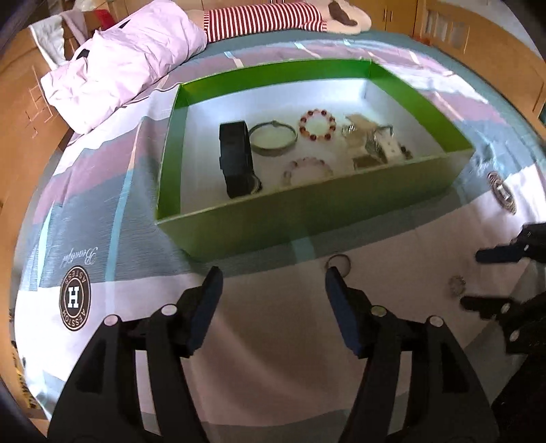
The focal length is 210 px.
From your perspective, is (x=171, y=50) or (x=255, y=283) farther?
(x=171, y=50)

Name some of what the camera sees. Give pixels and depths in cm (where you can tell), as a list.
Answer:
- plain ring (338, 263)
- red bead bracelet (317, 124)
- green box (307, 208): 13.0 cm
- bangle (272, 138)
- black watch (236, 158): 15.0 cm

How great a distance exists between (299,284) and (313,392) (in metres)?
0.086

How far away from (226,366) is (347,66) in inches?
14.32

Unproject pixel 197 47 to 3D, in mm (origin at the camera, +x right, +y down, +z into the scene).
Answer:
(-246, -554, 483)

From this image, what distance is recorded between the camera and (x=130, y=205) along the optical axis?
0.667 ft

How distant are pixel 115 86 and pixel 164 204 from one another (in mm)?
485

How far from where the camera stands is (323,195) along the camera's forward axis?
0.122 meters

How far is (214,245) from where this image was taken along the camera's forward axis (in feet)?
0.465

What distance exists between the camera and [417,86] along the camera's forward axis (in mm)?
318

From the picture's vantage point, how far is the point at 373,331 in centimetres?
6.3

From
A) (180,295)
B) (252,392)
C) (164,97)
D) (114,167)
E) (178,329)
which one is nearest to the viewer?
(178,329)

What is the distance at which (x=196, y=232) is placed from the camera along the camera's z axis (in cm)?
12.2

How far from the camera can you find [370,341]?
0.058 m

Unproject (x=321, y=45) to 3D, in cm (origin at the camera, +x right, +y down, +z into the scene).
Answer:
(14.4, -50.2, 45.0)

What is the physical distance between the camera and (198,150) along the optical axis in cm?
23.3

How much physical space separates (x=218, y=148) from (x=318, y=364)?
0.238 m

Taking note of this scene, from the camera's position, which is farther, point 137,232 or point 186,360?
point 137,232
